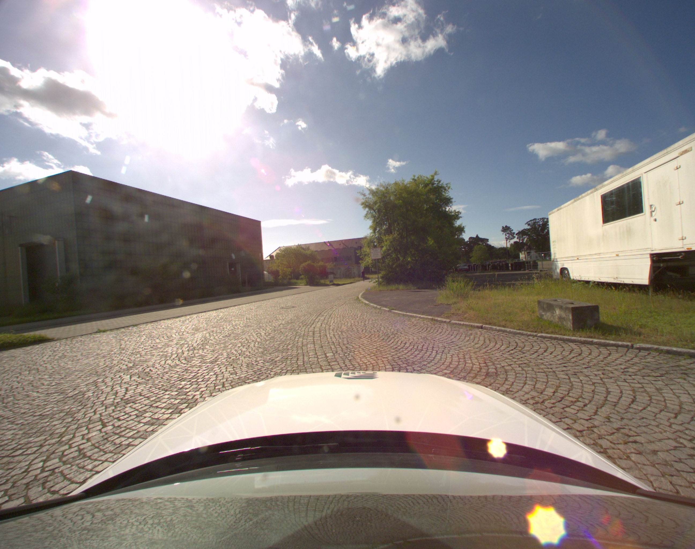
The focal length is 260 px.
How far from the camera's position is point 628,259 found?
25.2ft

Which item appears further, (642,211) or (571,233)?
(571,233)

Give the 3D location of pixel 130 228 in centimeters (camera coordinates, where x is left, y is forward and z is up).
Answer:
(1991, 2336, 397)

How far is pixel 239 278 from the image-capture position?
3115 centimetres

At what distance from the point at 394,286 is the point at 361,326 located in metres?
10.8

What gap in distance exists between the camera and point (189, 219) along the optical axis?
29239 mm

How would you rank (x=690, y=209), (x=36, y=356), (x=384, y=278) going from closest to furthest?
(x=690, y=209) < (x=36, y=356) < (x=384, y=278)

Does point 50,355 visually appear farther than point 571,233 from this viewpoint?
No

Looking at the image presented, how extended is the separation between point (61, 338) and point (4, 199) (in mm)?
27274

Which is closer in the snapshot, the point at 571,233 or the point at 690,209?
the point at 690,209

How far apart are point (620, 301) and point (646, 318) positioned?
2004 mm

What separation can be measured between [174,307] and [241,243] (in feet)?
73.7

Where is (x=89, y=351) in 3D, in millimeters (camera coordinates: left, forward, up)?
(6295, 6220, -1864)

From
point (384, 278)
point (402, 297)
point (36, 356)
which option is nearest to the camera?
point (36, 356)

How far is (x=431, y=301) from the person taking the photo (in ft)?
33.0

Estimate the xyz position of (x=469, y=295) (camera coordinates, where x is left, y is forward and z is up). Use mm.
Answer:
(-4586, 10165, -866)

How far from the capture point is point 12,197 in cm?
2231

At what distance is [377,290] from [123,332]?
516 inches

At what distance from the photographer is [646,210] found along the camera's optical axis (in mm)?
6914

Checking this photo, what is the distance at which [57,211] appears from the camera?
809 inches

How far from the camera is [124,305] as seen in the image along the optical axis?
54.9 ft

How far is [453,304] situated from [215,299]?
716 inches

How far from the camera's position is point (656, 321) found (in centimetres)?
484
